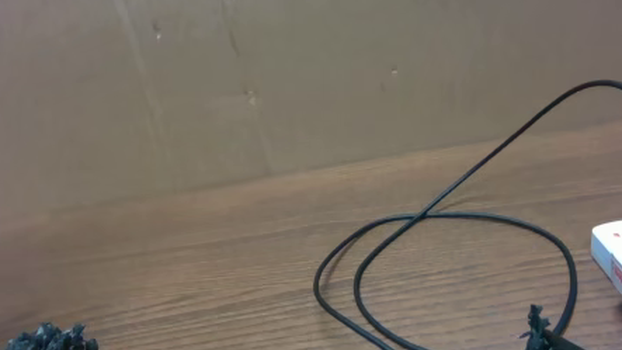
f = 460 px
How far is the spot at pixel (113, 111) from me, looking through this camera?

25.6 inches

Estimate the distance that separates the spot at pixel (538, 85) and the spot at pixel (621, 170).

6.0 inches

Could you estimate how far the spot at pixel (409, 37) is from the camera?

22.2 inches

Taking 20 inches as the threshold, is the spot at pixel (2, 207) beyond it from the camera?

yes

